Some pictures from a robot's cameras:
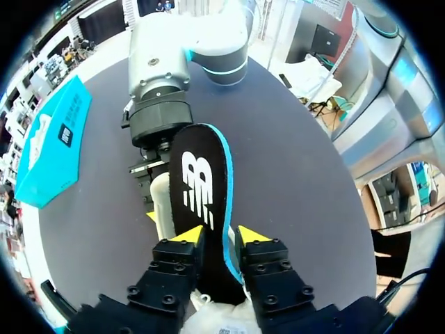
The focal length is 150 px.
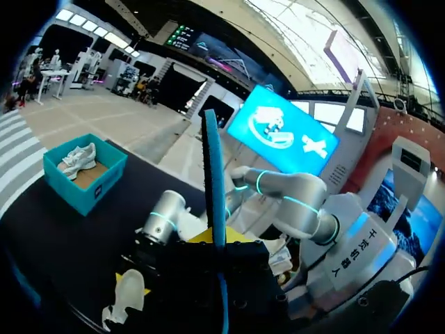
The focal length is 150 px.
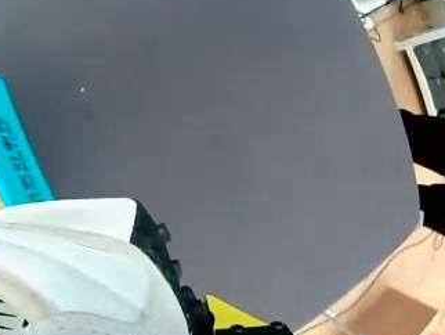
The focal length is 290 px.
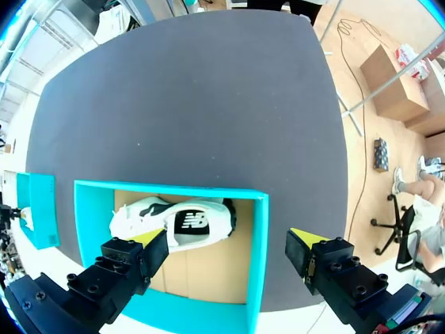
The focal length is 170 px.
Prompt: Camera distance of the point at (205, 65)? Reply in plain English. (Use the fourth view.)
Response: Relative to the camera, the point at (205, 65) sits at a depth of 39.5 cm.

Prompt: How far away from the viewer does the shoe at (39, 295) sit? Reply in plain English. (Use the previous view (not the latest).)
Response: The camera sees the shoe at (39, 295) at a depth of 5.3 cm.

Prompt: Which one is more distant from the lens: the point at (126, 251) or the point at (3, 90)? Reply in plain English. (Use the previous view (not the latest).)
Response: Of the point at (126, 251) and the point at (3, 90), the more remote from the camera is the point at (3, 90).

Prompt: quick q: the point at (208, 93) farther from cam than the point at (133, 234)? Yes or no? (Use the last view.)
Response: Yes.

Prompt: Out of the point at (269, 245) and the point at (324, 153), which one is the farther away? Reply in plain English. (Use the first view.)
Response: Of the point at (269, 245) and the point at (324, 153), the camera is farther from the point at (324, 153).

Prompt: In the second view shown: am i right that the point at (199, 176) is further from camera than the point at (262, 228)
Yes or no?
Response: Yes.

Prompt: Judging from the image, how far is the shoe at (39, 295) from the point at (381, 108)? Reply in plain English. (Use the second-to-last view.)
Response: Taking depth into account, the shoe at (39, 295) and the point at (381, 108) are 61.7 cm apart.

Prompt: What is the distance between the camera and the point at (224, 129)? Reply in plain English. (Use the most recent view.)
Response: The point at (224, 129) is at a depth of 36.9 cm.

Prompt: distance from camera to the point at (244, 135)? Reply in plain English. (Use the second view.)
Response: Along the camera's viewing axis, the point at (244, 135) is 147.8 cm out.

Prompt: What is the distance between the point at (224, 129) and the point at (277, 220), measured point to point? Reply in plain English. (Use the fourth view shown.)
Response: The Euclidean distance from the point at (224, 129) to the point at (277, 220) measures 23.2 cm.

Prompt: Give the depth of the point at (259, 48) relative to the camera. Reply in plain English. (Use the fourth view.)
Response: The z-distance from the camera to the point at (259, 48) is 38.6 cm.

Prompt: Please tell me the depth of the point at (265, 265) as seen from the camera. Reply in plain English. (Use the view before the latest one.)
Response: The camera depth at the point at (265, 265) is 44.4 cm.

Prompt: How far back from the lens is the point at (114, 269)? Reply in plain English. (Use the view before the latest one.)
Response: By my estimate, the point at (114, 269) is 7.2 cm from the camera.

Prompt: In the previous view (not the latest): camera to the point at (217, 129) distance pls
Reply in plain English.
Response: The point at (217, 129) is at a depth of 41.0 cm.

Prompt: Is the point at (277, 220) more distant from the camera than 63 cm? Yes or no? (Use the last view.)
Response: No.

